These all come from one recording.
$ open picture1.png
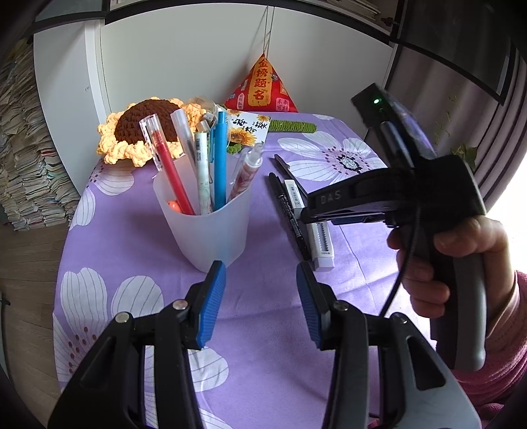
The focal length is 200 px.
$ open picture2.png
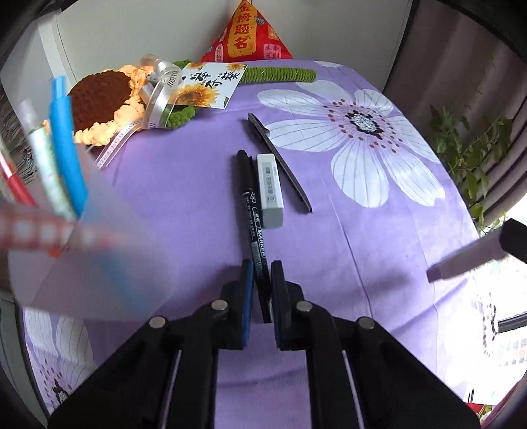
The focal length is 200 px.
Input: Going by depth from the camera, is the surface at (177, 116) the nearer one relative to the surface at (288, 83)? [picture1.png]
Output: Yes
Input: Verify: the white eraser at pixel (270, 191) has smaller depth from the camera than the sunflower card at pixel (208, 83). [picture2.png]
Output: Yes
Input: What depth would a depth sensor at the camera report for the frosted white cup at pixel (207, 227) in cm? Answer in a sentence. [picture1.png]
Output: The frosted white cup at pixel (207, 227) has a depth from the camera of 13.6 cm.
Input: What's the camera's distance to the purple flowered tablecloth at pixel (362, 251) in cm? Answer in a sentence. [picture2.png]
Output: Measured from the camera, the purple flowered tablecloth at pixel (362, 251) is 14.0 cm away.
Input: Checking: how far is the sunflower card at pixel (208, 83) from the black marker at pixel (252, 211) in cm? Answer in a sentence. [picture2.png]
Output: The Euclidean distance from the sunflower card at pixel (208, 83) to the black marker at pixel (252, 211) measures 17.6 cm.
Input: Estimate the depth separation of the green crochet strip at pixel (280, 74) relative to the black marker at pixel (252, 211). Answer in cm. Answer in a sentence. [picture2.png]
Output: From the viewpoint, the green crochet strip at pixel (280, 74) is farther than the black marker at pixel (252, 211) by approximately 9.5 cm.
